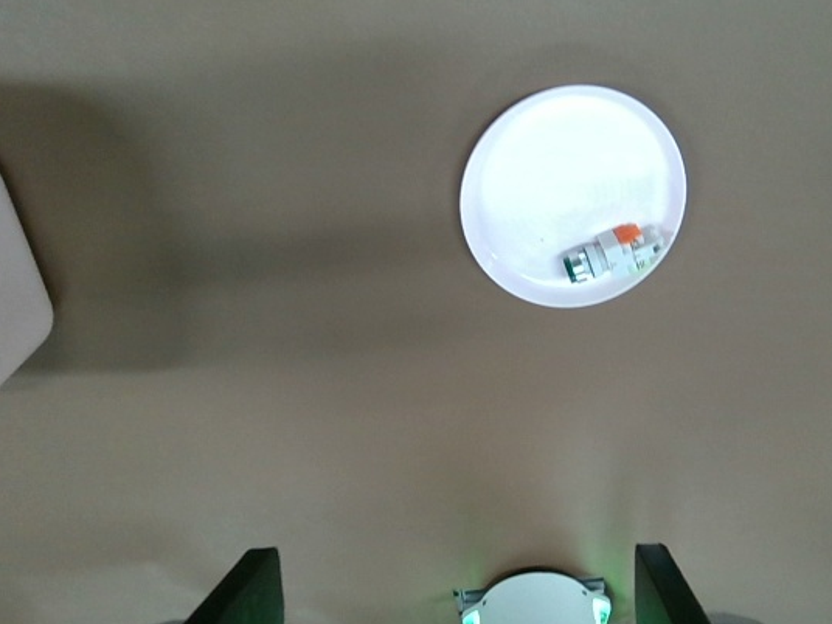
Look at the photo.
in-plane offset from the gripper axis to the white plate at [576, 163] ... 7.7 cm right, then 16.2 cm up.
camera-to-white plate at [576, 163] distance ... 48.6 cm.
